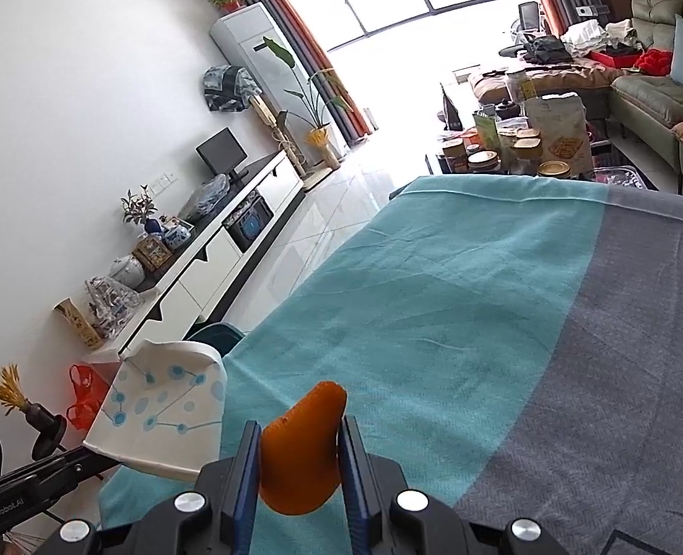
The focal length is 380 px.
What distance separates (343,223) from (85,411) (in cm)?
172.8

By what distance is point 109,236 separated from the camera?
1.799 m

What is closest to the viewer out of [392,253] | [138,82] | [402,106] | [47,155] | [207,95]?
[392,253]

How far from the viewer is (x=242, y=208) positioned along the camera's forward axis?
229.1cm

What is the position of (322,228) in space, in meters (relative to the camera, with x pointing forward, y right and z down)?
(2.344, -0.111, -0.301)

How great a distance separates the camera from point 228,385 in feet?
0.845

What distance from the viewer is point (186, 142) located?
244.2 centimetres

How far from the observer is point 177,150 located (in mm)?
2358

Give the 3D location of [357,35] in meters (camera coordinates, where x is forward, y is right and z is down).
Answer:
(4.268, 0.303, -3.197)

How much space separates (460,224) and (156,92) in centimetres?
273.4

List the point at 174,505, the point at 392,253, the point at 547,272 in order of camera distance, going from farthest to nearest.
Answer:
the point at 392,253, the point at 547,272, the point at 174,505

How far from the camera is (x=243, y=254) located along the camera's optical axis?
7.257 feet

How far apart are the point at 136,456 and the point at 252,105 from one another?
325.5cm

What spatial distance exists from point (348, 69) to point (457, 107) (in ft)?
11.646

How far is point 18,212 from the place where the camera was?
135.0cm

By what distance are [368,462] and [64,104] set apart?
2475mm

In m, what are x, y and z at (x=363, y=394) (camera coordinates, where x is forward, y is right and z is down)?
(0.206, 0.013, 0.065)

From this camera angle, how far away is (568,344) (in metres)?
0.172

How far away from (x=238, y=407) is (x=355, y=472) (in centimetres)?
17.1

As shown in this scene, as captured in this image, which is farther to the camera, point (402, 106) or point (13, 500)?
point (402, 106)

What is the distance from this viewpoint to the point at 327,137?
3221mm

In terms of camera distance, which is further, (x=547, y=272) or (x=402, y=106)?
(x=402, y=106)

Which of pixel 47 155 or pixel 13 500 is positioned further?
pixel 47 155
